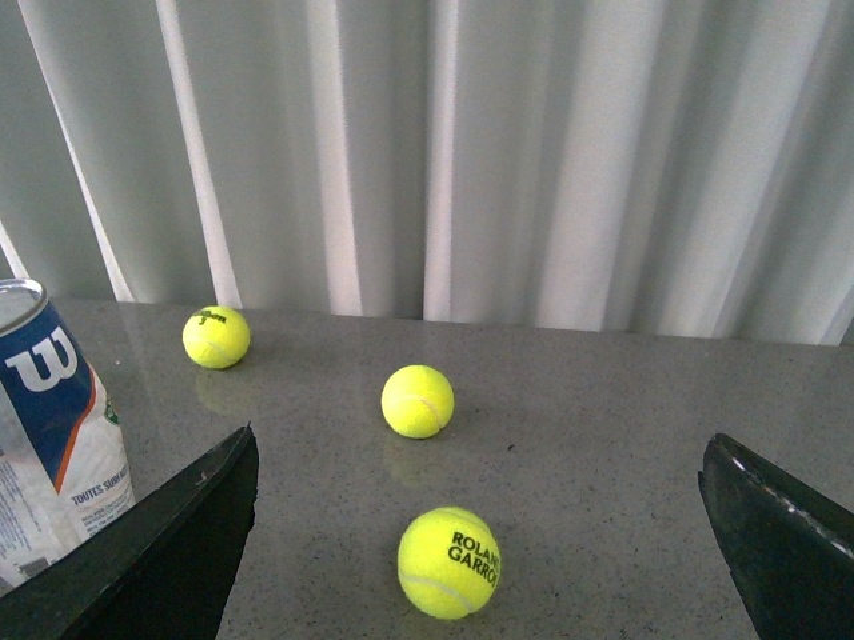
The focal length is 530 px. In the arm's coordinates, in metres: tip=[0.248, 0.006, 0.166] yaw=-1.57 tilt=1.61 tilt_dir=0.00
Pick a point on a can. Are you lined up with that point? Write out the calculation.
Can: pixel (54, 427)
Going straight down, the gripper lands: below the picture
Offset right in the picture ≈ -0.190 m
Offset up in the picture ≈ 0.123 m
Picture right, in the arm's axes = (cos(yaw), sin(yaw)) = (cos(-1.57), sin(-1.57)) = (0.001, -1.000)
Picture up, in the arm's axes = (-sin(yaw), cos(yaw)) = (1.000, 0.001)
Move = offset right * picture right + offset up * picture up = -0.190 * (0.001, -1.000) + 0.123 * (1.000, 0.001) = (0.123, 0.190) m
Goal = tip + move = (0.248, 0.006) + (0.123, 0.190) = (0.371, 0.196) m
Distance to move = sqrt(0.123^2 + 0.190^2) = 0.226 m
Lined up (within 0.02 m)? 0.226 >= 0.02, so no
